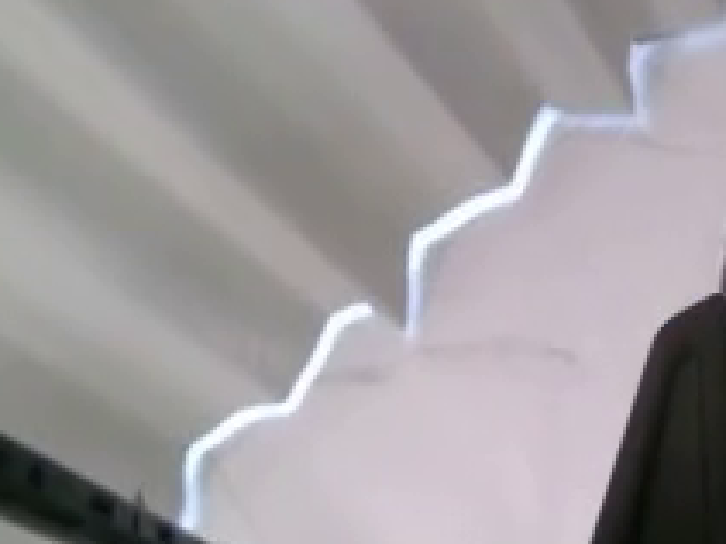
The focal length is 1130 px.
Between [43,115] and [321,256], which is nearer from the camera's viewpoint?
[43,115]

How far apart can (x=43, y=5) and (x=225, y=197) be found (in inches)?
11.34

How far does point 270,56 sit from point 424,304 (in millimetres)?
382

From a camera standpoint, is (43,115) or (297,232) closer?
(43,115)

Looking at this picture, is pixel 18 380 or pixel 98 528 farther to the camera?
pixel 18 380

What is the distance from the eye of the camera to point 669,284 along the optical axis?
51.10 inches

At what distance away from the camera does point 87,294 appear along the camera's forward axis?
1.339 metres

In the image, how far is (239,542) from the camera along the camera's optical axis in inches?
57.21

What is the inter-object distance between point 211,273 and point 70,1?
0.359 metres

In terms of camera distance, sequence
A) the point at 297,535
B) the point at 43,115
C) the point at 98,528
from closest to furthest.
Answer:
1. the point at 98,528
2. the point at 43,115
3. the point at 297,535

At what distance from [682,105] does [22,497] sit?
1047 mm

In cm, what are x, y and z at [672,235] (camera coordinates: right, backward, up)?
(37.7, -133.7, 4.6)

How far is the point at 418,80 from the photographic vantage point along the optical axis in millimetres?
1380

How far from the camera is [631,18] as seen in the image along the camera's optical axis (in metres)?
1.466

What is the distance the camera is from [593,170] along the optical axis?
1.463 m

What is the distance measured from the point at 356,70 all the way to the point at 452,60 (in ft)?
0.422

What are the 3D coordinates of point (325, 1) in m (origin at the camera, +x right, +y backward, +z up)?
(-0.031, -1.279, 0.288)

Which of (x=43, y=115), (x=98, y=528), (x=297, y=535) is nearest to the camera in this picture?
(x=98, y=528)

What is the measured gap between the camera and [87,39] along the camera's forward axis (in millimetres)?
1183

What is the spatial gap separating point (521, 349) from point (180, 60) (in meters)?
0.498

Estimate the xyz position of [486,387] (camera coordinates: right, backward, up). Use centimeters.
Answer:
(15.3, -137.3, -14.1)

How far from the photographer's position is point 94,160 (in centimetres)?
125.7

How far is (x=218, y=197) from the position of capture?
1.346 m
